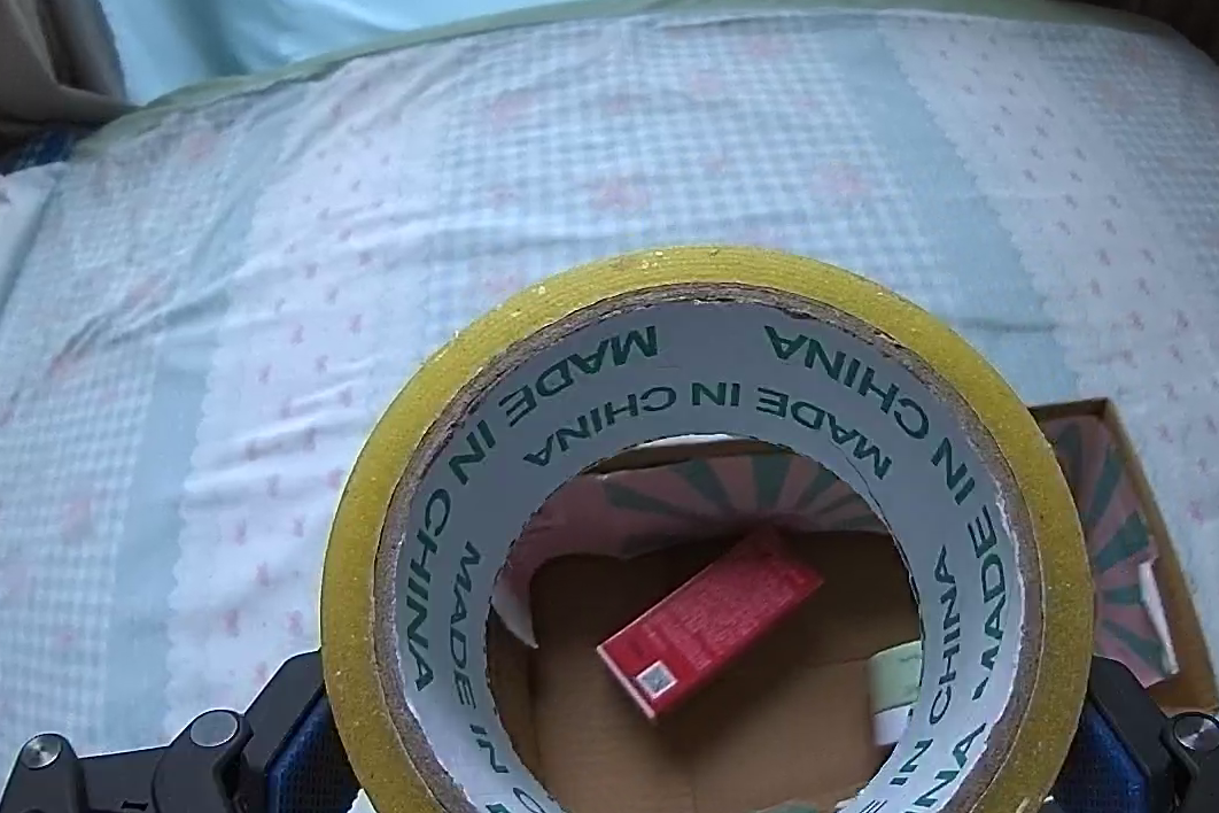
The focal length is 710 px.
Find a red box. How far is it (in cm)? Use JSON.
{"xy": [666, 651], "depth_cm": 30.0}
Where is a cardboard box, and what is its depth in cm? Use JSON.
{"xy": [762, 756], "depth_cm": 30.9}
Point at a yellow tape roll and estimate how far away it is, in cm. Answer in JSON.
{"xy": [768, 346], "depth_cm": 9.9}
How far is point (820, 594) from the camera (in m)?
0.35
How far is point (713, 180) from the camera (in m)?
0.52
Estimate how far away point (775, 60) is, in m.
0.60
